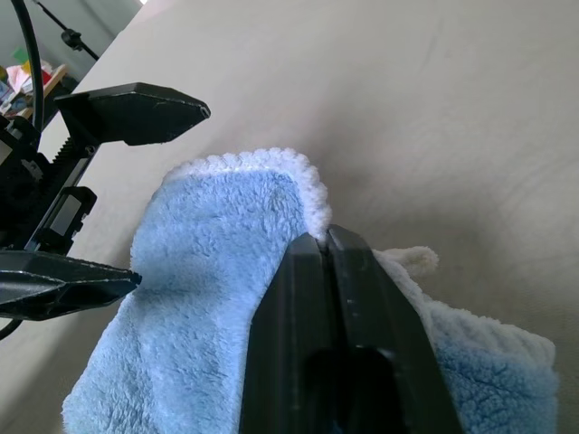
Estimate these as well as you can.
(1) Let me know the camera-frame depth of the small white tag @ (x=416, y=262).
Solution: 0.116 m
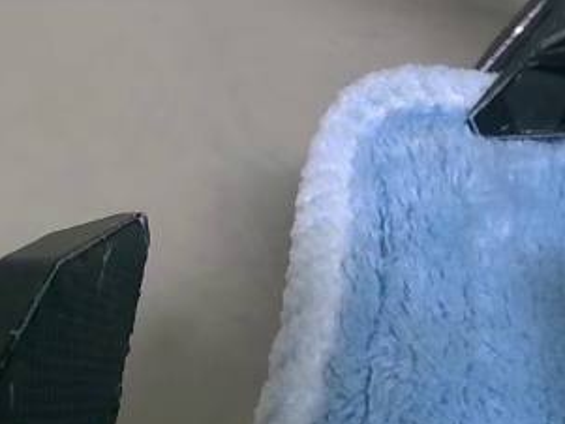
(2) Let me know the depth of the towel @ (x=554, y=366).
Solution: 0.109 m
